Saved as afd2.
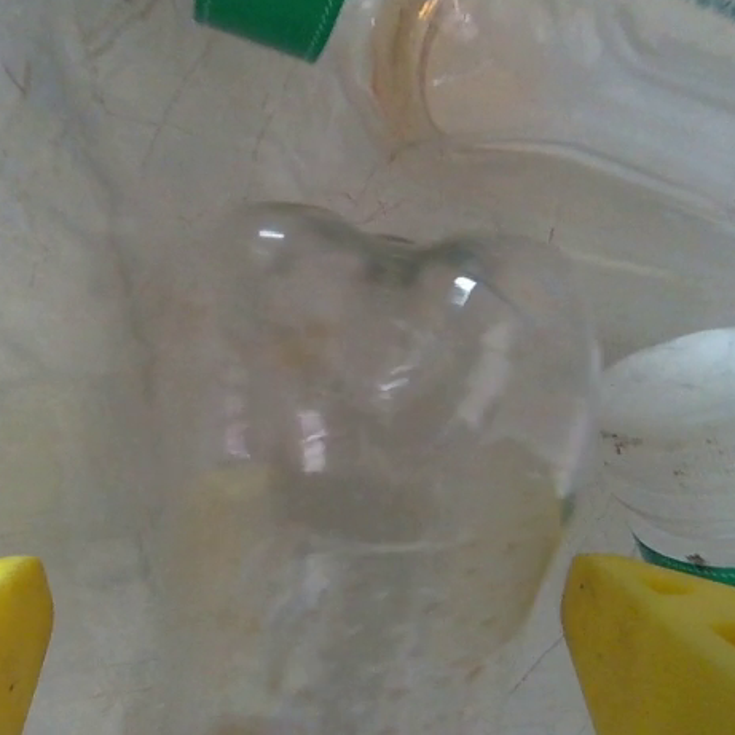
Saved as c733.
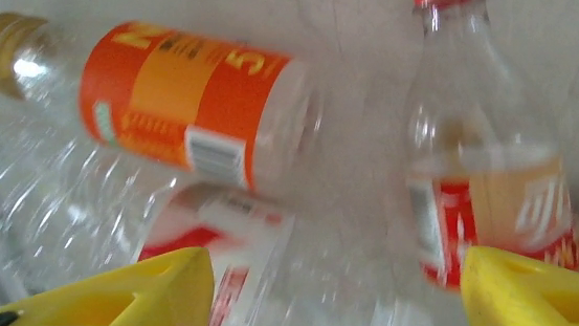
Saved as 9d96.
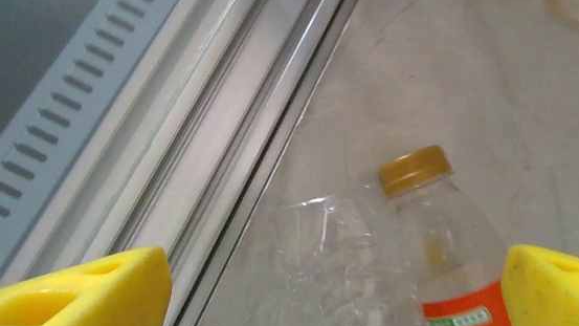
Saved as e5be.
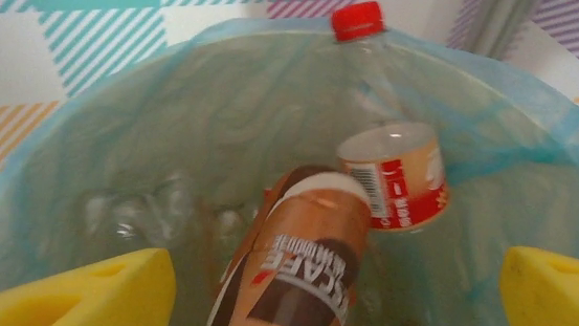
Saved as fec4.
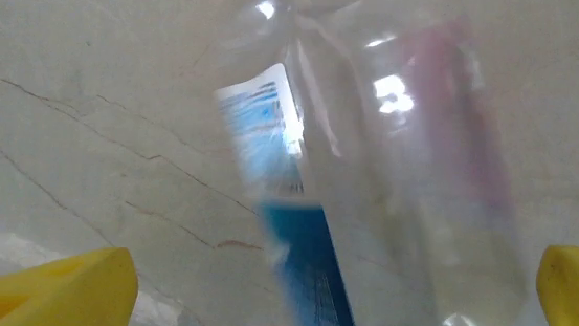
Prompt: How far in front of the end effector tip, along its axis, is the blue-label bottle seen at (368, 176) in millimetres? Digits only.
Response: 45

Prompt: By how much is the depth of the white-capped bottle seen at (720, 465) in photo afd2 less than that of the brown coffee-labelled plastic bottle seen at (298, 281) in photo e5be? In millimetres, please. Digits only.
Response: 63

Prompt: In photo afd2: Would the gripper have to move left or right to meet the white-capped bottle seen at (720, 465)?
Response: right

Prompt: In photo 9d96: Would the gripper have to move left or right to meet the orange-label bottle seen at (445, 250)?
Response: right

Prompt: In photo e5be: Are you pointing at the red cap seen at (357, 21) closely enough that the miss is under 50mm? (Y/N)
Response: Y

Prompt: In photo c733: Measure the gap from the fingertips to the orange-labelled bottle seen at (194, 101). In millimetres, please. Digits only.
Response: 86

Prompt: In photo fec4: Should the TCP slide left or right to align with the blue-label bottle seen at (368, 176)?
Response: right

